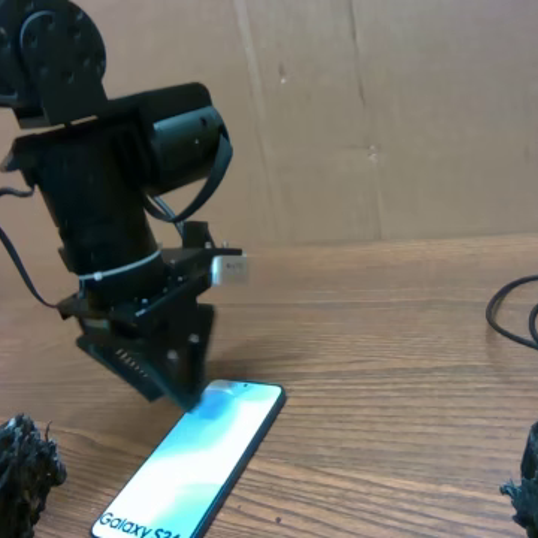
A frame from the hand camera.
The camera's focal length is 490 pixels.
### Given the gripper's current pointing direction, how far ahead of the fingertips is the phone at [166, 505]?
About 155 mm.

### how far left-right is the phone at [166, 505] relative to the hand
Roughly 84 mm to the left for the phone at [166, 505].

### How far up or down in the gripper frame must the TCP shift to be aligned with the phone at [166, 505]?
Nudge it 208 mm down.

